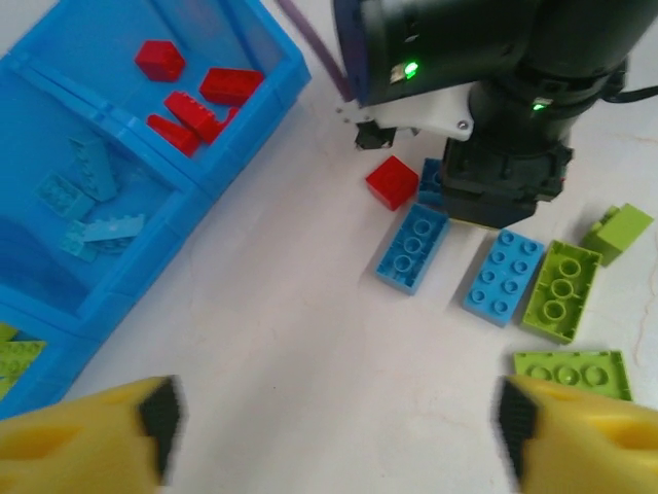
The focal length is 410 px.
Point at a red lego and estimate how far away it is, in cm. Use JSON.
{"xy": [394, 180], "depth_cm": 32.8}
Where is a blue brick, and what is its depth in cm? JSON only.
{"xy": [407, 257], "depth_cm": 30.1}
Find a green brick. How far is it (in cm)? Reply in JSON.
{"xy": [556, 306], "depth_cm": 26.7}
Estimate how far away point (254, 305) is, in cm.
34.2
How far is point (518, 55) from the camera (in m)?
0.150
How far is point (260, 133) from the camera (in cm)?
37.2
